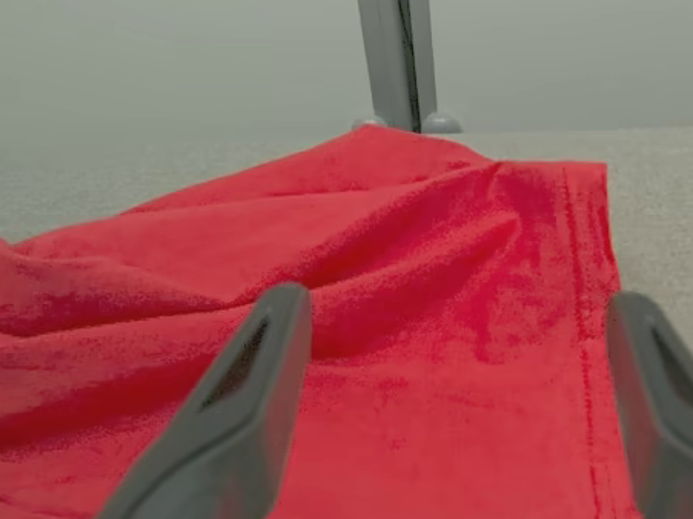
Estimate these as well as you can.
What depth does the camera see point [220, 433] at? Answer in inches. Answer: I'd estimate 3.2 in.
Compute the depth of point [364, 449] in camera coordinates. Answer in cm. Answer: Estimated at 23.4 cm.
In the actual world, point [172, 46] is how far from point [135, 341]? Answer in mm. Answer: Best guess: 557 mm.
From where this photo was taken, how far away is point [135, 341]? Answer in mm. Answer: It's roughly 251 mm from the lens.
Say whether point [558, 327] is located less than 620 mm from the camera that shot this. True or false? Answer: true
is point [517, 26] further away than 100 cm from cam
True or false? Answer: false
